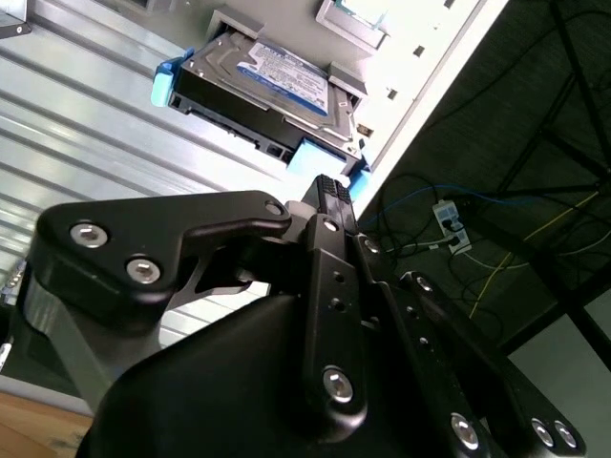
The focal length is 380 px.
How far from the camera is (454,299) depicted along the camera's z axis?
1560mm

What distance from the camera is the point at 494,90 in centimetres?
109.9

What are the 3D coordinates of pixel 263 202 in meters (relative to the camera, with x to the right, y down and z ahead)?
(-0.012, -0.007, 0.115)

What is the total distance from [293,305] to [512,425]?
56 millimetres

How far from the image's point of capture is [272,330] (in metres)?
0.079

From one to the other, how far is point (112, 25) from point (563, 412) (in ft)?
5.990

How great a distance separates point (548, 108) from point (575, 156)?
0.645 ft

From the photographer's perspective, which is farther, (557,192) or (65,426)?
(557,192)

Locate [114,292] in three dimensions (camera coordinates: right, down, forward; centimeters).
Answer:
(-3.4, 1.2, 6.6)

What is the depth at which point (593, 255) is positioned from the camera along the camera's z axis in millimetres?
1397

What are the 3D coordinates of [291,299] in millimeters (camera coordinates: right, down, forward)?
(-3, 17, 90)

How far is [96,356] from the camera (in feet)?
0.213

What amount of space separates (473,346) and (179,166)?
339 millimetres

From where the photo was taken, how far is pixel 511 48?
3.406 feet

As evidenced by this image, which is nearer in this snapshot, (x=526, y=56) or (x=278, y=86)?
(x=278, y=86)

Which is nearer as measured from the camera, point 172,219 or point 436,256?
point 172,219

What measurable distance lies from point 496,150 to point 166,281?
4.331 feet

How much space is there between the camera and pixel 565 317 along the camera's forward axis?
151.0cm

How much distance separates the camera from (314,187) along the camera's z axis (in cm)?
16.0

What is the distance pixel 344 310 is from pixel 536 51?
125.3 centimetres

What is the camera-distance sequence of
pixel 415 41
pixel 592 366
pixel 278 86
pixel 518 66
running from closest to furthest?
pixel 278 86 < pixel 415 41 < pixel 518 66 < pixel 592 366

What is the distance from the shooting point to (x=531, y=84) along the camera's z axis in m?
1.085

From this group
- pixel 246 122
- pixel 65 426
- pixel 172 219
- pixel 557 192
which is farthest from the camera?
pixel 557 192
